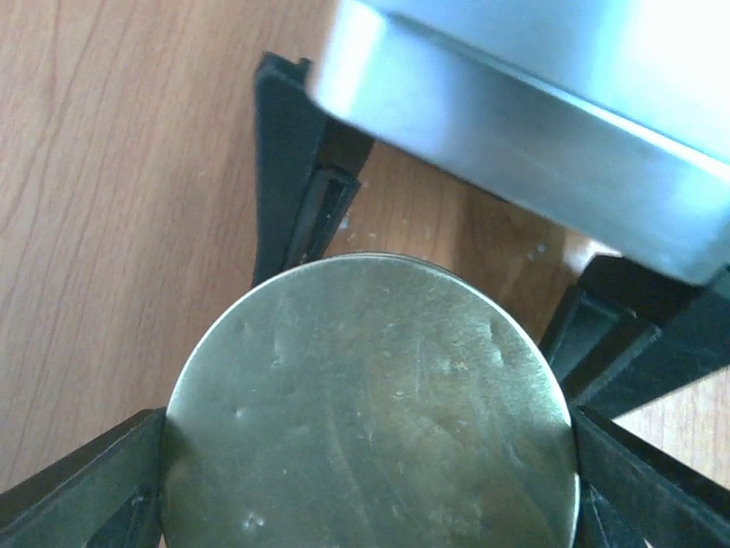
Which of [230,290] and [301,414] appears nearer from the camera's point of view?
[301,414]

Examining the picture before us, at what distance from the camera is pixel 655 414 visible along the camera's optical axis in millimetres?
154

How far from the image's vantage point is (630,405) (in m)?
0.110

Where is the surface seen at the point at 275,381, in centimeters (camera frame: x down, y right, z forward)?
(2.1, -1.7, 9.0)

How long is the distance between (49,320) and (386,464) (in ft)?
0.458

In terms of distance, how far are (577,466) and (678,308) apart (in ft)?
0.139

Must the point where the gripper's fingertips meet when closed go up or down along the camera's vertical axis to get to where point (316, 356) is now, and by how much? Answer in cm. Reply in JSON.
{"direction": "up", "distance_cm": 1.8}

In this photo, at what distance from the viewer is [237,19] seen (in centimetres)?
17.6

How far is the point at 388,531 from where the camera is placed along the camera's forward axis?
84 mm

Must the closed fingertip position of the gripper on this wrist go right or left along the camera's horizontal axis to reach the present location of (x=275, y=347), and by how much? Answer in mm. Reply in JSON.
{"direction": "left", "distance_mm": 18}

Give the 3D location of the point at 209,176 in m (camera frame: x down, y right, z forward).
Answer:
(-0.037, -0.057, 0.167)

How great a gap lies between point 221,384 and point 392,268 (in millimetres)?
42

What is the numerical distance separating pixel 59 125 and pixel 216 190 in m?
0.067

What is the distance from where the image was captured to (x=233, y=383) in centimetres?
9.0

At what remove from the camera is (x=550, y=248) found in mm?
163

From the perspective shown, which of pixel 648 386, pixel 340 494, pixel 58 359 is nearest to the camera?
pixel 340 494

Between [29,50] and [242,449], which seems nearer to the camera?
[242,449]

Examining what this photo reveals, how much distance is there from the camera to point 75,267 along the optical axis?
162 millimetres

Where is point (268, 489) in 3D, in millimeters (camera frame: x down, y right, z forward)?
(41, -18, 86)

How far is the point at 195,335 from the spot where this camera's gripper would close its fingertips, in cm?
8.8

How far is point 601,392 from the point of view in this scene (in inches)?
4.36

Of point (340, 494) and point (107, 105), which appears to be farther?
point (107, 105)

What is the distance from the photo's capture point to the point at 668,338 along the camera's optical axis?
99 millimetres

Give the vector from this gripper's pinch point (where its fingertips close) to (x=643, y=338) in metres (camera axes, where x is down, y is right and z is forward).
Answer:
(-0.020, 0.065, 0.007)

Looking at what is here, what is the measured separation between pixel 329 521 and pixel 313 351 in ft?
0.106

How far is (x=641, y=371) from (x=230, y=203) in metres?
0.139

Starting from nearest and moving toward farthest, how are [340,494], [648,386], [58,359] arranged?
[340,494] < [648,386] < [58,359]
